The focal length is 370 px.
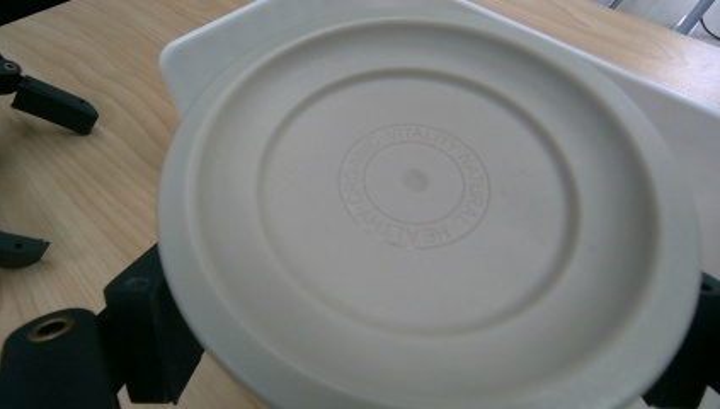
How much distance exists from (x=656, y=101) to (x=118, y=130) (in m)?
0.304

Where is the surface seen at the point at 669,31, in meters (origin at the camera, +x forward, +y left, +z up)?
(0.337, -0.283, 0.158)

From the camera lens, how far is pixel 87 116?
0.777ft

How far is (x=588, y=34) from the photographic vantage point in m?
0.332

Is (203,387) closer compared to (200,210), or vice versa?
(200,210)

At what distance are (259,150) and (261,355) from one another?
0.139ft

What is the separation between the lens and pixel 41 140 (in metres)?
0.245

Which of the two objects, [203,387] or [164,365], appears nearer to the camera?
[164,365]

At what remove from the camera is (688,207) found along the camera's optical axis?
0.070 meters

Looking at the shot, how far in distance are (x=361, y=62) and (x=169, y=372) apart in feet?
0.257

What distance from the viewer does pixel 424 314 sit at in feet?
0.213

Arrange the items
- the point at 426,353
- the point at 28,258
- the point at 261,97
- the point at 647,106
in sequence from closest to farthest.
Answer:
the point at 426,353 < the point at 261,97 < the point at 647,106 < the point at 28,258

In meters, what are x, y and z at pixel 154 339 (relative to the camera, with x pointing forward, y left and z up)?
(0.065, 0.037, -0.024)

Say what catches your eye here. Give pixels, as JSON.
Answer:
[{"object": "lid", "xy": [424, 200]}]

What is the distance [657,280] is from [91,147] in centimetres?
29.6

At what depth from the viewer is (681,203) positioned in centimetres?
7.0

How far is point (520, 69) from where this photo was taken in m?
0.088

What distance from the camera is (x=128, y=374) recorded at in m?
0.068
